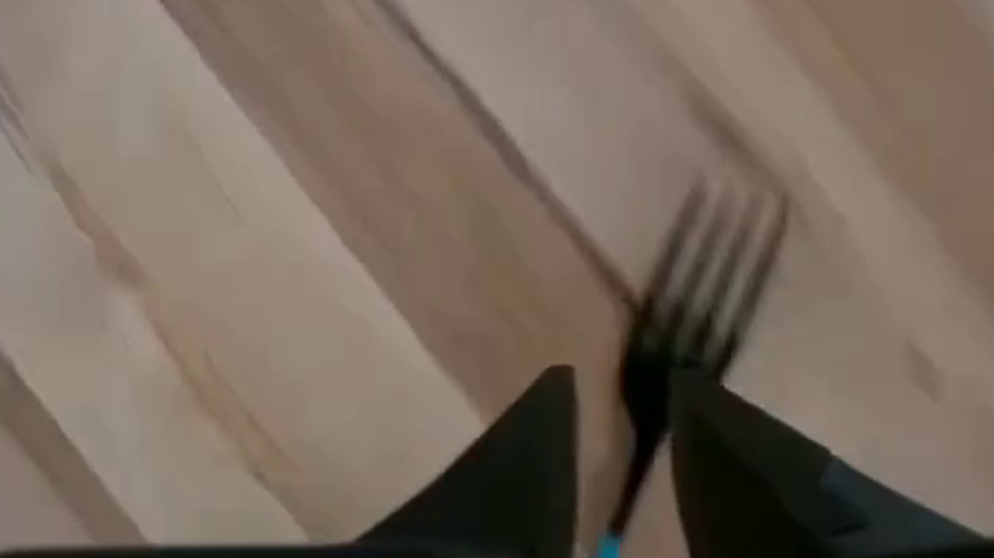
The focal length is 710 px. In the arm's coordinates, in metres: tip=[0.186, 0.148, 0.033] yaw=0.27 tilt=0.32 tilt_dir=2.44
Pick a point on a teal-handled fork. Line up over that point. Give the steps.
Teal-handled fork: pixel (692, 305)
Where the gripper would land: (650, 339)
Error right in the image ≈ 0.008 m
Error up in the image ≈ 0.008 m
Image right, in the arm's axes = (cos(yaw), sin(yaw)) = (cos(0.27), sin(0.27)) = (0.964, 0.267)
Image up, in the arm's axes = (-sin(yaw), cos(yaw)) = (-0.267, 0.964)
Move = error right × image right + error up × image up = 0.008 × (0.964, 0.267) + 0.008 × (-0.267, 0.964) = (0.006, 0.010) m
Target = tip + move = (0.186, 0.148) + (0.006, 0.010) = (0.192, 0.158) m
Length of the move = √(0.006² + 0.010²) = 0.012 m
Already lined up (within 0.02 m)? 0.012 < 0.02, so yes
